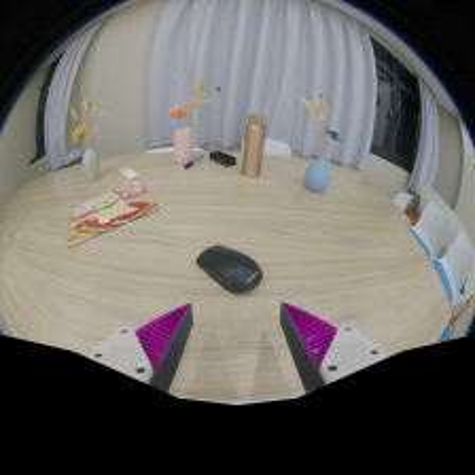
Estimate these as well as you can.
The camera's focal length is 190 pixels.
The small dark mouse located at <236, 272> less wide than 12cm? Answer yes or no. -> Yes.
